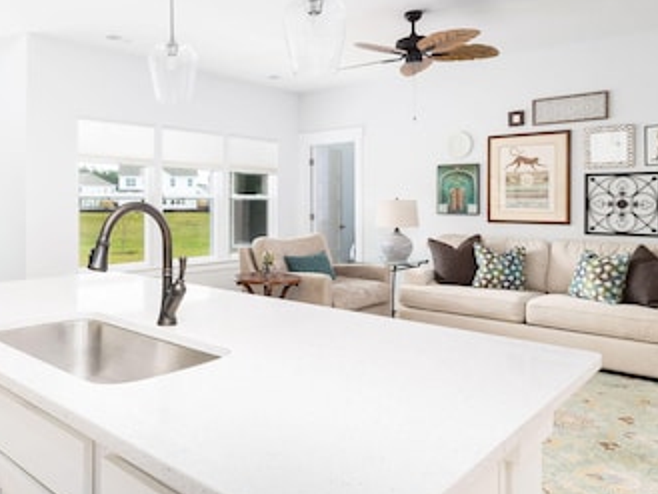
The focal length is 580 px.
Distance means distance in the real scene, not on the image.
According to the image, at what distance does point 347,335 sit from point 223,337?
347 millimetres

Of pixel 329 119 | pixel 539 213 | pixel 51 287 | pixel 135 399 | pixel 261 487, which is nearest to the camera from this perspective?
pixel 261 487

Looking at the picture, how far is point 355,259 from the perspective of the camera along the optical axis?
697cm

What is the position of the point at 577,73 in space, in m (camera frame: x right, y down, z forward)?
(2.09, -1.53, 5.52)

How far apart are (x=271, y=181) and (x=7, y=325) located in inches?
220

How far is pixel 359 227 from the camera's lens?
6.85 m

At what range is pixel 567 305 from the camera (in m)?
4.80

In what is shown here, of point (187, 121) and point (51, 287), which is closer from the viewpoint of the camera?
point (51, 287)

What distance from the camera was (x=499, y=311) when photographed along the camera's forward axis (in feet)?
16.6

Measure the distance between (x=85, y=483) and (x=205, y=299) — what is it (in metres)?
1.10

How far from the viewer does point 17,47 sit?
441 centimetres

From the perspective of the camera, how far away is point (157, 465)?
0.84 m

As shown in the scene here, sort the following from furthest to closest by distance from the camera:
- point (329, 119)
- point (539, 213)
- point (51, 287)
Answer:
point (329, 119) → point (539, 213) → point (51, 287)

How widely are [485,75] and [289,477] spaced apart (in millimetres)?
5696

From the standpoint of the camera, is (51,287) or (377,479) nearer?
(377,479)

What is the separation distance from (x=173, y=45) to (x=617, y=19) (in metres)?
3.89

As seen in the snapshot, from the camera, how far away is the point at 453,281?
5.66m

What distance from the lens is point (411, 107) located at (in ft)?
21.0

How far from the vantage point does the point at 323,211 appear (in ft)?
25.4

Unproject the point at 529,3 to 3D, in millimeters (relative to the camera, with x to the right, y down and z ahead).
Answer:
(1335, -1696, 4280)

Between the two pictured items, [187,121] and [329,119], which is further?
[329,119]

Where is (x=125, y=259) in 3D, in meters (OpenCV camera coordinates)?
(-2.16, 0.13, 5.88)

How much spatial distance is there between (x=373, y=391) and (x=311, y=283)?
13.2 ft
